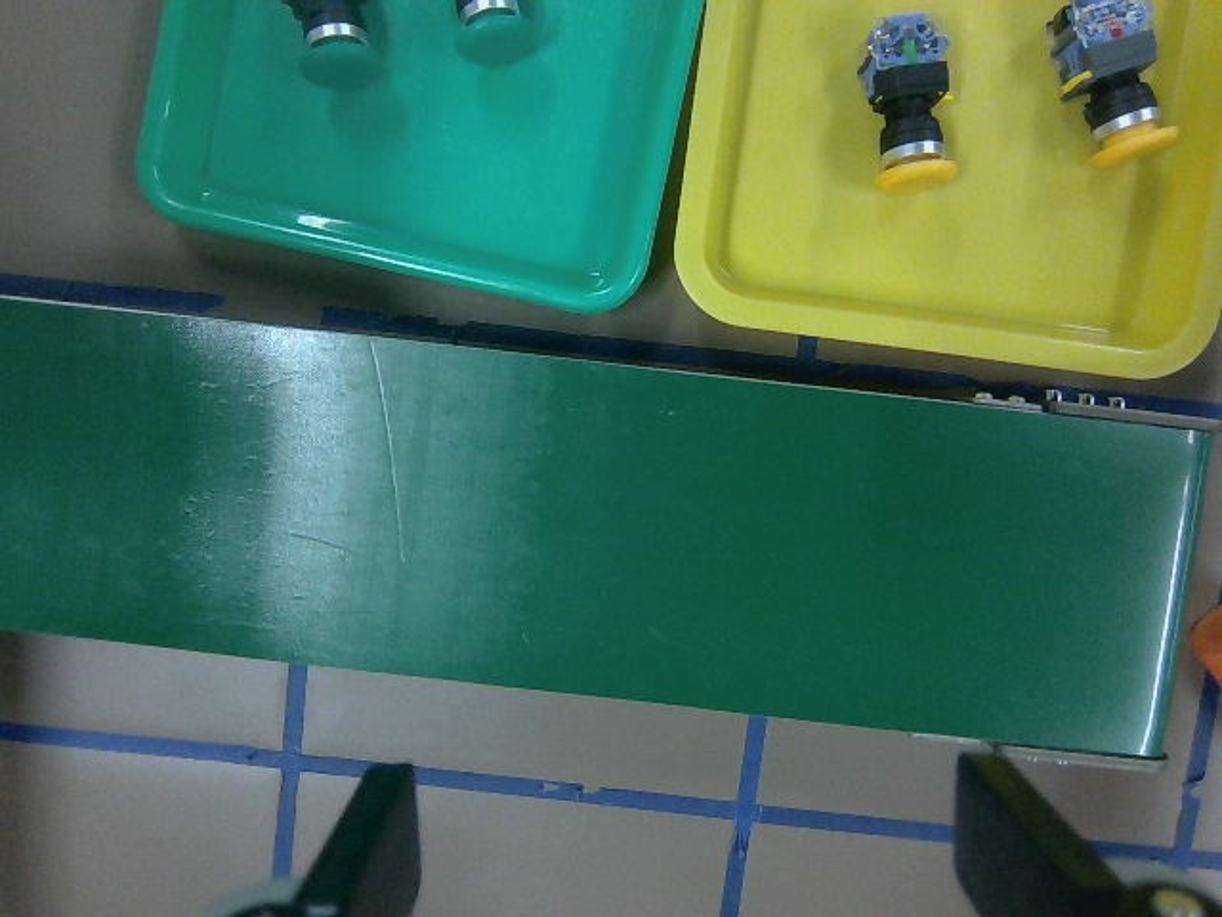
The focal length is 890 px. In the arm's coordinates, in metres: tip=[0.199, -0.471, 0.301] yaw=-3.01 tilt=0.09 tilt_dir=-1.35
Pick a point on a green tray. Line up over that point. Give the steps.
Green tray: pixel (510, 180)
Spot straight below the gripper: (648, 579)
Gap right in the image ≈ -0.064 m
Gap up in the image ≈ 0.192 m
Image right, in the arm's axes = (cos(yaw), sin(yaw)) = (cos(-3.01), sin(-3.01)) = (-0.991, -0.131)
Image up, in the arm's axes = (-sin(yaw), cos(yaw)) = (0.131, -0.991)
Move = gap right · image right + gap up · image up = -0.064 · (-0.991, -0.131) + 0.192 · (0.131, -0.991) = (0.089, -0.182) m
Goal = tip + move = (0.199, -0.471) + (0.089, -0.182) = (0.288, -0.653) m
Length of the move = √(0.089² + (-0.182)²) = 0.203 m
Lined up before the move (within 0.02 m)? 0.203 ≥ 0.02, so no
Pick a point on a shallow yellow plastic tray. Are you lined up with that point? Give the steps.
Shallow yellow plastic tray: pixel (1045, 258)
Spot straight below the gripper: (648, 579)
Gap right in the image ≈ 0.202 m
Gap up in the image ≈ 0.149 m
Image right, in the arm's axes = (cos(yaw), sin(yaw)) = (cos(-3.01), sin(-3.01)) = (-0.991, -0.131)
Image up, in the arm's axes = (-sin(yaw), cos(yaw)) = (0.131, -0.991)
Move = gap right · image right + gap up · image up = 0.202 · (-0.991, -0.131) + 0.149 · (0.131, -0.991) = (-0.181, -0.174) m
Goal = tip + move = (0.199, -0.471) + (-0.181, -0.174) = (0.018, -0.645) m
Length of the move = √((-0.181)² + (-0.174)²) = 0.251 m
Lined up (within 0.02 m)? 0.251 ≥ 0.02, so no
